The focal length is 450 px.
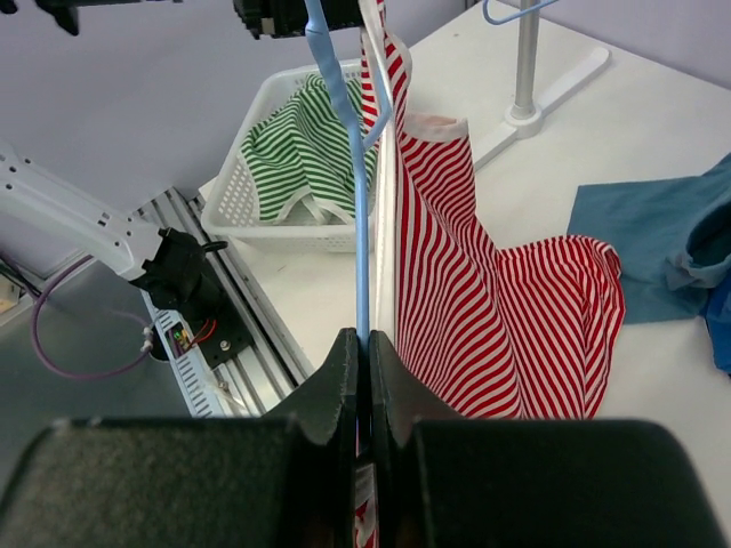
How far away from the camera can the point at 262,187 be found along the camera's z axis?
2.185ft

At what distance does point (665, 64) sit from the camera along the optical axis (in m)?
0.69

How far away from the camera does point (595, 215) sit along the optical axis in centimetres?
57.2

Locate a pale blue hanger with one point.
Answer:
(362,228)

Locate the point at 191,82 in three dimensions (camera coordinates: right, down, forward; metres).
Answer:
(-0.301, -0.330, 0.746)

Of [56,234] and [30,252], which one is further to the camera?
[30,252]

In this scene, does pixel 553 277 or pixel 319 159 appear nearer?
pixel 553 277

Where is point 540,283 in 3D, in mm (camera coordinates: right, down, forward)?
(200, 6, 523)

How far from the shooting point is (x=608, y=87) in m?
0.69

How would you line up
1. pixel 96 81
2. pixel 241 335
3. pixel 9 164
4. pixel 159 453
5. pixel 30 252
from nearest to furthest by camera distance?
1. pixel 159 453
2. pixel 9 164
3. pixel 241 335
4. pixel 96 81
5. pixel 30 252

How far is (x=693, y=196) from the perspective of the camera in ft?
1.81

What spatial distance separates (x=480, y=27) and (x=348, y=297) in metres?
0.62

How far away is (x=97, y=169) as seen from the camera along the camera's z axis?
75.2cm

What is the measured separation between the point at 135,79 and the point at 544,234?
660mm

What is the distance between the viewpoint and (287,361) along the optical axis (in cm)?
58.9

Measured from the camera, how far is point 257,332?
24.53 inches

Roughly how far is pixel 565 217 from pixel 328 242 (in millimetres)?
317

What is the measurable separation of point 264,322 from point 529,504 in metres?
0.62
